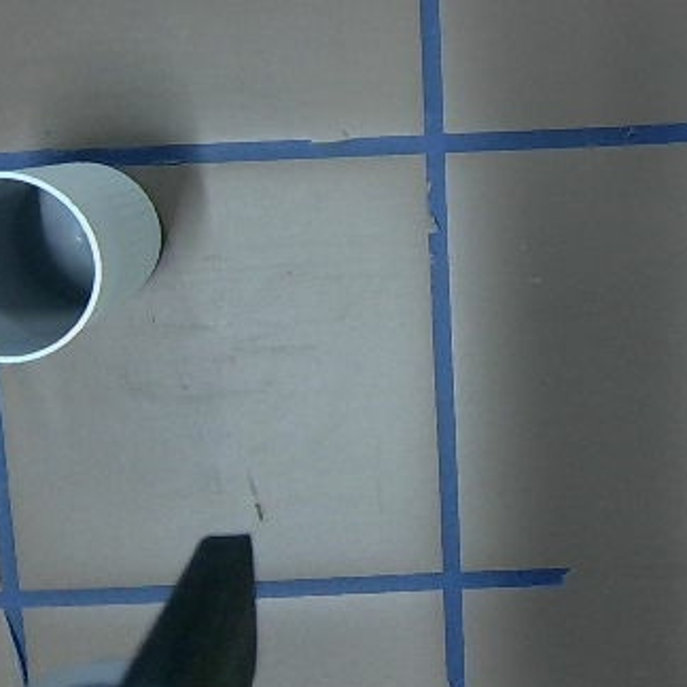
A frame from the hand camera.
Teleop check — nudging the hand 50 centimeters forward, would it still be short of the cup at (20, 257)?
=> nope
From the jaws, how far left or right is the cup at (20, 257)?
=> left: 24.8 centimeters
